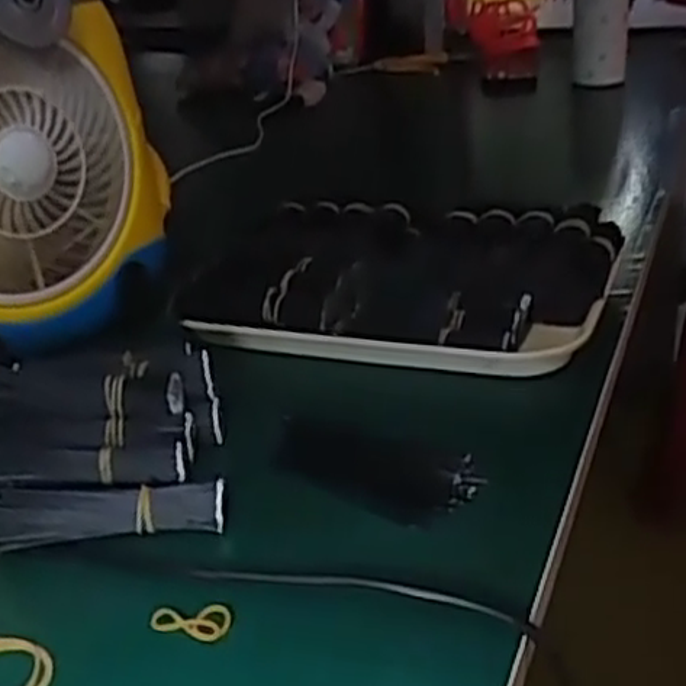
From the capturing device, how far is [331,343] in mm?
646

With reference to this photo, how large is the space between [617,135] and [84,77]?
991 millimetres

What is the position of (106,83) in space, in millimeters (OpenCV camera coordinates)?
(-168, -184, 691)

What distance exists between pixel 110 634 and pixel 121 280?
13.54 inches

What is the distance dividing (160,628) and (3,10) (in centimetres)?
40.6

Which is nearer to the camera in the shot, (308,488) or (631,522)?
(308,488)

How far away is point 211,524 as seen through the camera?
1.597 ft

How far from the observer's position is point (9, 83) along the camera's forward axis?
62.3 cm

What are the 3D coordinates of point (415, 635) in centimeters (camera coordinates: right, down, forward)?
(3.0, 12.2, 40.5)

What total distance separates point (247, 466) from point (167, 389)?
0.06 metres

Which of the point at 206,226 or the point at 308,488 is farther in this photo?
the point at 206,226

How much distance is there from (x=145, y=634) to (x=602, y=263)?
43.1 centimetres

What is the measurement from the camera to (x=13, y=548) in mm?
477

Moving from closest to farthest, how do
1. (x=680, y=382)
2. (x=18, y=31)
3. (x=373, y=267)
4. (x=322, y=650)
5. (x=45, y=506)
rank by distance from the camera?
(x=322, y=650)
(x=45, y=506)
(x=18, y=31)
(x=373, y=267)
(x=680, y=382)

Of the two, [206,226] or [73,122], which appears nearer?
[73,122]

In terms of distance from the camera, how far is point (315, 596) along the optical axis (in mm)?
427

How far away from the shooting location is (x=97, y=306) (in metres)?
0.71

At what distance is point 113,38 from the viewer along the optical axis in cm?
68.6

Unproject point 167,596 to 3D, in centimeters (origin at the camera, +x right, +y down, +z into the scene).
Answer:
(-7.9, 11.5, 44.1)

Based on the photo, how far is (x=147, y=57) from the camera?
1.96 metres

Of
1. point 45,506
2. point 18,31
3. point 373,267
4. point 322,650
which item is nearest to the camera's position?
point 322,650

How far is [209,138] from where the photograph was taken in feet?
4.63

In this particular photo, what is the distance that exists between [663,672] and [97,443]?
146.9 cm
